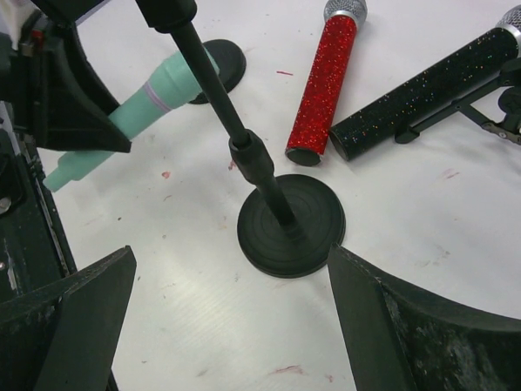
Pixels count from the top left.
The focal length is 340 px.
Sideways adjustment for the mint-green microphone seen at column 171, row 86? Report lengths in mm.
61 millimeters left
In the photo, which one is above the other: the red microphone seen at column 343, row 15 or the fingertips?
the red microphone seen at column 343, row 15
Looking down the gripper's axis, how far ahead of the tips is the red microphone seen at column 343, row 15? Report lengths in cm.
35.0 centimeters
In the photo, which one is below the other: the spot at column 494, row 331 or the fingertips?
the spot at column 494, row 331
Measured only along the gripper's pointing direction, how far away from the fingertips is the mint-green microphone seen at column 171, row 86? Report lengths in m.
0.213 meters
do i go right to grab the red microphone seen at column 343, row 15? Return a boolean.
true
